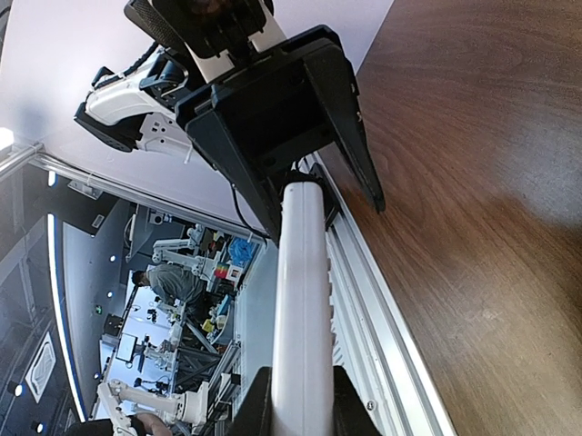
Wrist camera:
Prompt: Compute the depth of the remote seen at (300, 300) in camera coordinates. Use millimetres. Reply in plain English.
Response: 87 mm, roughly.

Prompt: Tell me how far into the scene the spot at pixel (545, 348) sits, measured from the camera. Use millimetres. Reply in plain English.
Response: Close to 136 mm.

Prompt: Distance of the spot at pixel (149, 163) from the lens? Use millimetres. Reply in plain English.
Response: 717 mm.

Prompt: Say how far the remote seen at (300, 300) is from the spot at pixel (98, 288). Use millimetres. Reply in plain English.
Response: approx 5292 mm

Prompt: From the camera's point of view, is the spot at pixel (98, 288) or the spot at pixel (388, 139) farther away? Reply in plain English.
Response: The farther one is the spot at pixel (98, 288).

